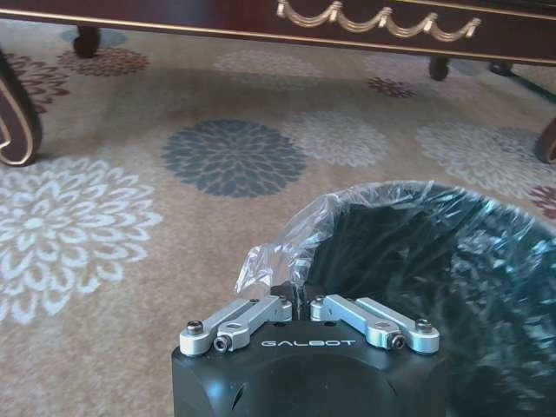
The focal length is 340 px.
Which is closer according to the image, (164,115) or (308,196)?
(308,196)

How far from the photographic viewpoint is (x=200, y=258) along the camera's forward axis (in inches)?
25.29

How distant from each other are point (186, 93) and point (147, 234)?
2.156ft

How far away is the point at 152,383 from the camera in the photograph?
0.47 meters

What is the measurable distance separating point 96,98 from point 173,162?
0.41 m

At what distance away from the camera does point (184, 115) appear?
3.398ft

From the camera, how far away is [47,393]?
0.44 metres

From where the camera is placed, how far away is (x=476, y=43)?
789mm

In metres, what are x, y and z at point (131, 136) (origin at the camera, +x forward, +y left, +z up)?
(0.911, 0.395, 0.204)

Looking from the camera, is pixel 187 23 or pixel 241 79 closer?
pixel 187 23

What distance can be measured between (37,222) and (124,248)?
0.18 meters

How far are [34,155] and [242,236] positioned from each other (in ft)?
1.68

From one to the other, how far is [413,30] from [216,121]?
1.892ft

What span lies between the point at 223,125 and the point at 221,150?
0.14 metres

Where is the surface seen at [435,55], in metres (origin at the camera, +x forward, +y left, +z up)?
(0.789, -0.361, 0.367)

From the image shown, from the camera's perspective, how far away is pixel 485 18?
0.75 m

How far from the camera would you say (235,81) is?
128.3cm

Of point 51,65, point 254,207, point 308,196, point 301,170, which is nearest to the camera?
point 254,207

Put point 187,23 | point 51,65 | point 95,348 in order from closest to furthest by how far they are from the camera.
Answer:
point 95,348
point 187,23
point 51,65

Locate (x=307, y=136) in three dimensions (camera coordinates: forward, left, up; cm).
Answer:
(103.9, -8.3, 23.1)

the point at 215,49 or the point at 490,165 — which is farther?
the point at 215,49

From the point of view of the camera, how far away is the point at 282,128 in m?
1.06

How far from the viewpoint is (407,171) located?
97.3 cm
